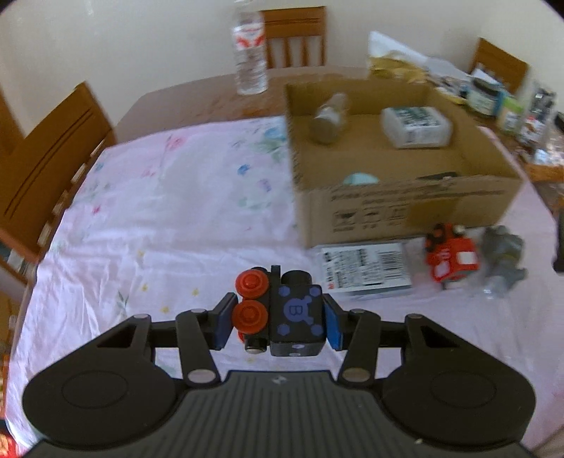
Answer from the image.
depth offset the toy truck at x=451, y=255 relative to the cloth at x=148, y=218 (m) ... -0.103
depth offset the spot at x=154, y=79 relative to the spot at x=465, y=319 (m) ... 0.886
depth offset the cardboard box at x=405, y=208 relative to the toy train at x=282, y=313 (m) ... 0.074
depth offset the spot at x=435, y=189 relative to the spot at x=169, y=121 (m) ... -0.255
